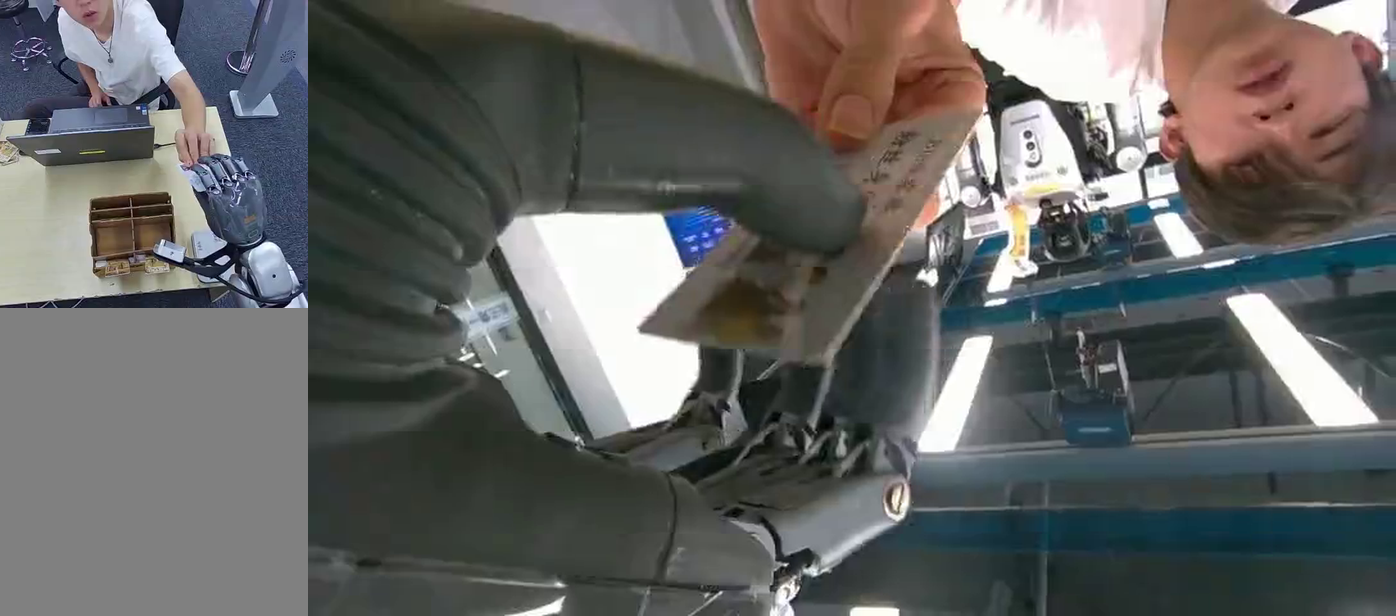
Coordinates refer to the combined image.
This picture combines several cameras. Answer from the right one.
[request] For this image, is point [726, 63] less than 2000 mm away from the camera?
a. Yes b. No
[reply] a
